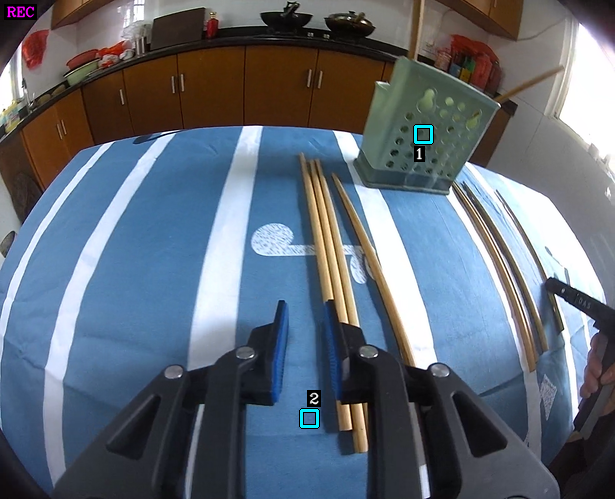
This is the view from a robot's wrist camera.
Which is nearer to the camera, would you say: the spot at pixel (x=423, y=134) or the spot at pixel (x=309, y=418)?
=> the spot at pixel (x=309, y=418)
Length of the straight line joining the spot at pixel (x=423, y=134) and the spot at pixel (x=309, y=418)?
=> 25 centimetres
